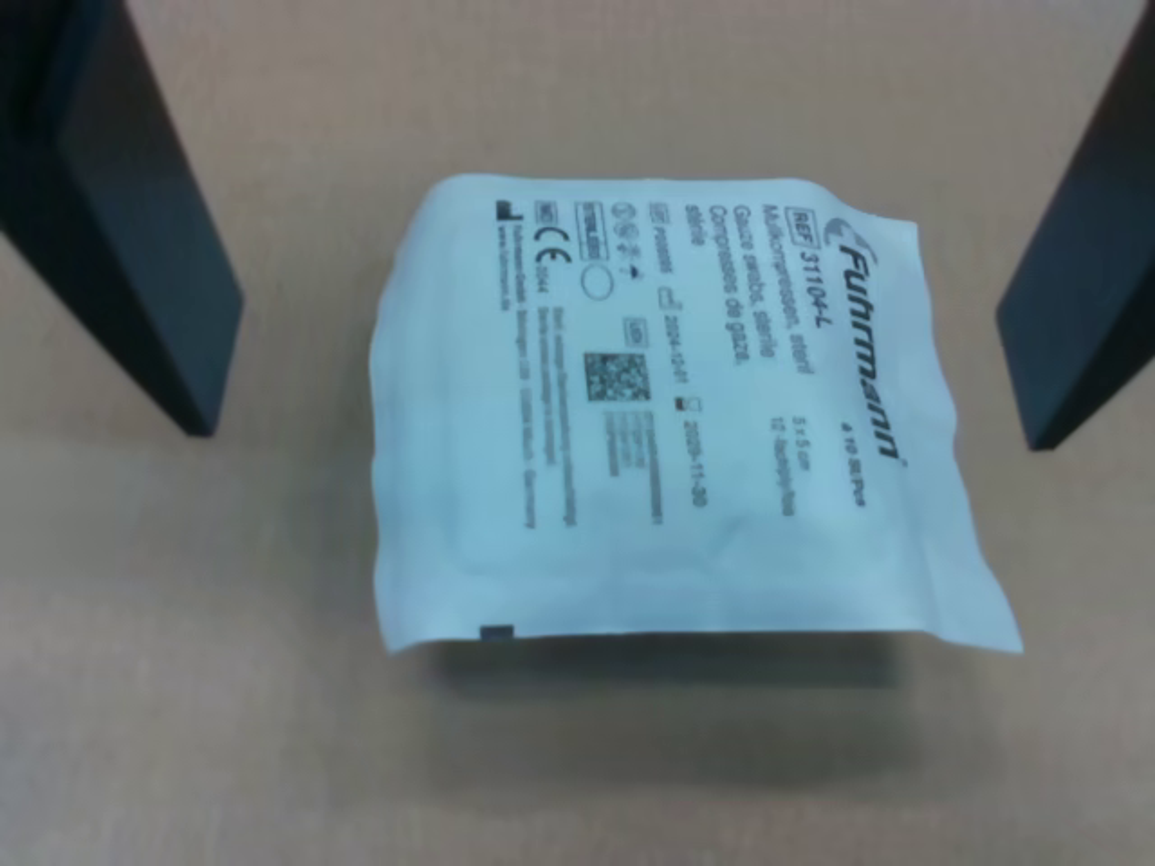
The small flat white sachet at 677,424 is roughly 3.3 inches across.
